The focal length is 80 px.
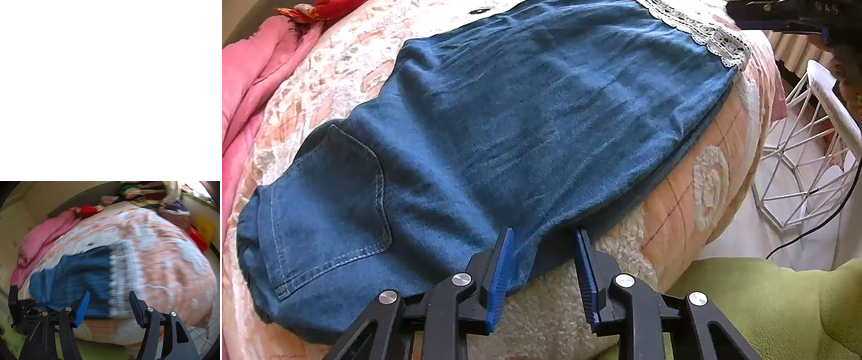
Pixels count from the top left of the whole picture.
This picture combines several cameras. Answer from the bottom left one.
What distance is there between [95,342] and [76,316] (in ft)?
0.633

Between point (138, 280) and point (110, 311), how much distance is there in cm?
8.5

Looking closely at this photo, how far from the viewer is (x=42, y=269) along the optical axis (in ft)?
1.371

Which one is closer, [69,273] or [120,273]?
[120,273]

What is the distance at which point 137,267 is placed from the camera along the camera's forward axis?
185 millimetres

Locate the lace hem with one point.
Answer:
(121, 277)

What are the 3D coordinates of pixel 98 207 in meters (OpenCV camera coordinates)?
(-0.147, -0.847, 0.873)

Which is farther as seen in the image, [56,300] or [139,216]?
[139,216]

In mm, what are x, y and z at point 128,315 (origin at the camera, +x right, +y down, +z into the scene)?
(35, 81, 137)

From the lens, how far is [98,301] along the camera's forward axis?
171mm

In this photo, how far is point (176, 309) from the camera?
4.37 inches

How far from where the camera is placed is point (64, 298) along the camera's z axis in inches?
8.31

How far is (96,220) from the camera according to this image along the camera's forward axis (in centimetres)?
58.6

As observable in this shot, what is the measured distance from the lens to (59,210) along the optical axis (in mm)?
1535

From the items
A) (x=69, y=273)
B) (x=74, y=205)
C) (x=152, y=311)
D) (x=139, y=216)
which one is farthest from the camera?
(x=74, y=205)

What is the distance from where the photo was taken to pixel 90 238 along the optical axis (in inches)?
15.51

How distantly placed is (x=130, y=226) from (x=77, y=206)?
2.018 meters

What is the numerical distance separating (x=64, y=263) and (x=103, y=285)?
0.673ft
